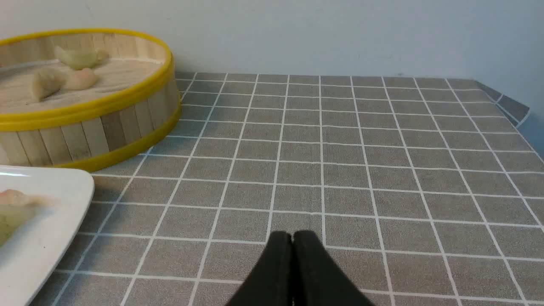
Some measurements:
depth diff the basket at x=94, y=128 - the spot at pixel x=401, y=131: -8.3 cm.
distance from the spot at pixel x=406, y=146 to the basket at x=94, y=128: 32.7 cm.
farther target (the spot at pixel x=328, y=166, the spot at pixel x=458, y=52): The spot at pixel x=458, y=52.
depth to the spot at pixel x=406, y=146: 43.3 cm.
